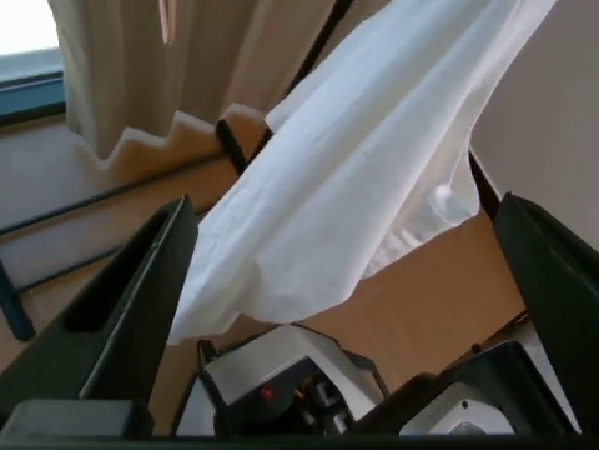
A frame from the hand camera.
[request] which is nearer, the spot at pixel (185, 399) or the spot at pixel (68, 158)
Answer in JSON.
[reply] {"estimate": "spot at pixel (185, 399)"}
[request] Does the camera see the spot at pixel (499, 291) at a greater distance than the spot at pixel (111, 133)? Answer in JSON.
[reply] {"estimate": true}
[request] How far is the spot at pixel (31, 103) away from the spot at pixel (68, 158) (centimetres)? Answer in JSON.
[reply] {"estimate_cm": 17}
[request] Given the spot at pixel (31, 103) and the spot at pixel (85, 90), return the one closer to the camera. Answer in JSON.
[reply] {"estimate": "spot at pixel (85, 90)"}
[request] how far away is the spot at pixel (310, 376) from the camera in this shot
Give it in centimetres. Answer in JSON.
[reply] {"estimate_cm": 101}
[request] How far does the spot at pixel (499, 291) sit from the spot at pixel (111, 133) (centimetres)? Answer in JSON.
[reply] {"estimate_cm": 154}
